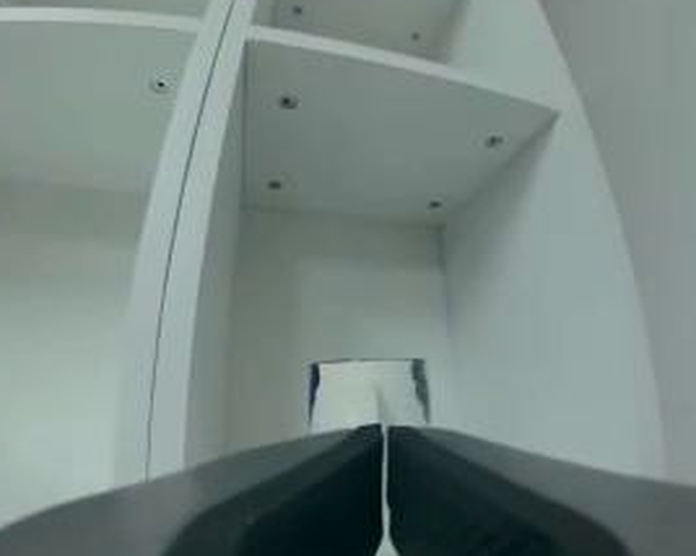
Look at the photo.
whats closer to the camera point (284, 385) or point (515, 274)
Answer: point (515, 274)
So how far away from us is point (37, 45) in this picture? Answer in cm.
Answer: 21.5
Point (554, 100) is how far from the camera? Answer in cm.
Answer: 28.4
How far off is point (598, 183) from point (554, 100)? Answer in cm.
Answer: 8.3
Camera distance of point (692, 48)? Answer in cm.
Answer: 42.4
